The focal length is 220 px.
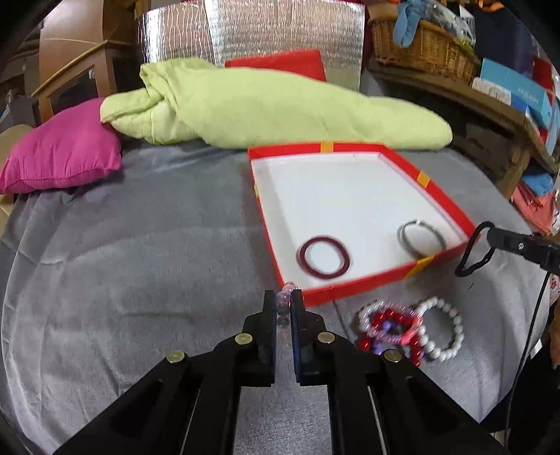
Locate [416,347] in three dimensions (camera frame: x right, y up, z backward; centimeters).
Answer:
(10.9, -9.3, -12.8)

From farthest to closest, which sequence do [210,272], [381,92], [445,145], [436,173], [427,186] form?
[381,92]
[445,145]
[436,173]
[427,186]
[210,272]

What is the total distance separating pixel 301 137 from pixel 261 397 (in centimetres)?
41.5

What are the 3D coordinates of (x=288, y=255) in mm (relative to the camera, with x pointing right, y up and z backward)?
(8, -27, -212)

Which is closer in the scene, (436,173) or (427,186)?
(427,186)

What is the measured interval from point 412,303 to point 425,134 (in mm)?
465

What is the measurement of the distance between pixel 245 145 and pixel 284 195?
0.180 metres

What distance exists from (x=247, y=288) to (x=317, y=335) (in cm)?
12.2

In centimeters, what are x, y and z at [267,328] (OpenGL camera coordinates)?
(-0.5, -4.3, -8.6)

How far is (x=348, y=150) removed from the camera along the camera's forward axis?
37.5 centimetres

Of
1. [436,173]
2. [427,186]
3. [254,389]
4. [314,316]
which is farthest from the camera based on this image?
[436,173]

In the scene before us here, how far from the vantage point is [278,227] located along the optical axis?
241 millimetres

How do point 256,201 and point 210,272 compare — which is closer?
point 210,272

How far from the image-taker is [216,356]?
6.7 cm

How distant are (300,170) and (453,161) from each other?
46.3 cm

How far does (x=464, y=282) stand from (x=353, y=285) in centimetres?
15.7

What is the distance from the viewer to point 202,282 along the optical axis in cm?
19.5

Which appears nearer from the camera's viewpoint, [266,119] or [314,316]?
[314,316]

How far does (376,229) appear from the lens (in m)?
0.235

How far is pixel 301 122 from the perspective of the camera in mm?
389

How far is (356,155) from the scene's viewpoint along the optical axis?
379mm

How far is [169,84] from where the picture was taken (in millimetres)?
317

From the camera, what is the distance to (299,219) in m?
0.250
